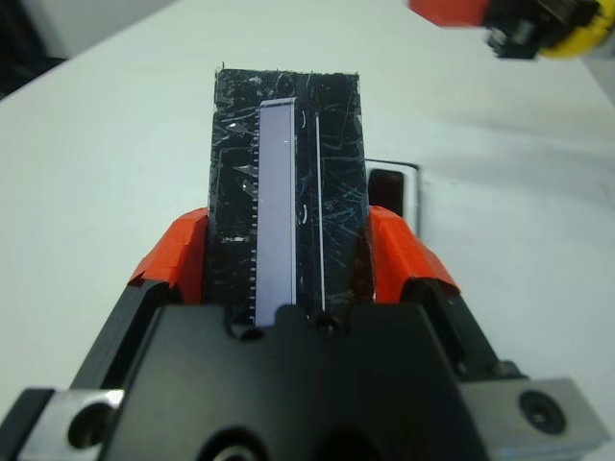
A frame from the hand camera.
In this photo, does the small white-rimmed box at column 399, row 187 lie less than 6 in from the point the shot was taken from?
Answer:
No
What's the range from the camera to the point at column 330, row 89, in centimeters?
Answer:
12.3 cm
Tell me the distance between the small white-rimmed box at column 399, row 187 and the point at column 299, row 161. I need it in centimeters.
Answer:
14.3 cm
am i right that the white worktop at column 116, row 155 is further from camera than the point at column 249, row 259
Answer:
Yes
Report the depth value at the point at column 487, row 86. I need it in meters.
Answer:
0.347 m
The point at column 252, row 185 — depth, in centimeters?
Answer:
11.1 cm
